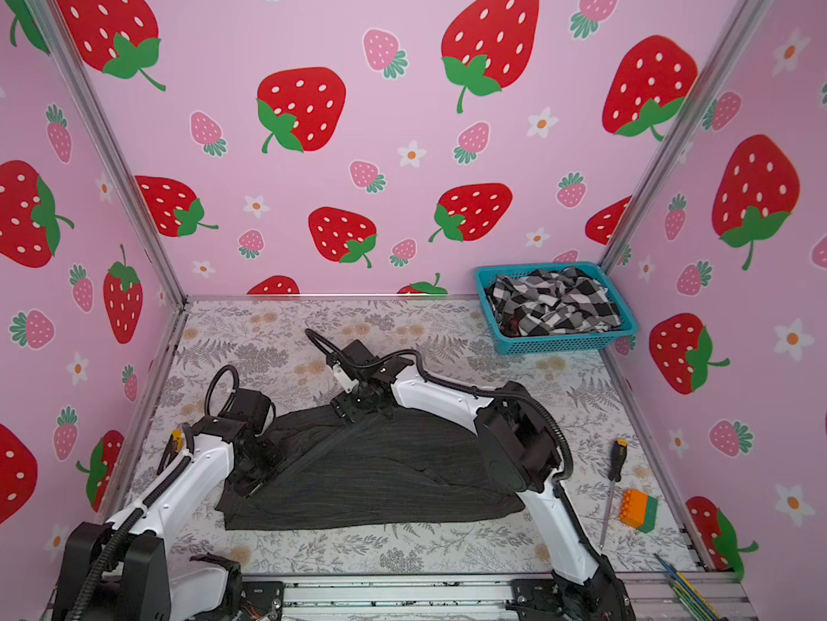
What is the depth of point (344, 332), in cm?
116.2
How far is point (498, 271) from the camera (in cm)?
116.8
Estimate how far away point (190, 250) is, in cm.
113.5
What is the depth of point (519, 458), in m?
0.567
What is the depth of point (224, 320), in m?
1.188
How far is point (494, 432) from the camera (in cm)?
55.7
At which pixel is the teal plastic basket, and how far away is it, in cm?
(484, 275), 115.8 cm
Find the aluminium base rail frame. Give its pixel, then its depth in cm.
(485, 620), 74.5 cm
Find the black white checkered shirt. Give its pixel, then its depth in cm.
(527, 304), 107.9 cm
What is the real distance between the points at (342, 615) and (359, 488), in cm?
22.2
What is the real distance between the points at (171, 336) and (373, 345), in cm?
57.3
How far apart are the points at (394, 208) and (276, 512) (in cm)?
74.1
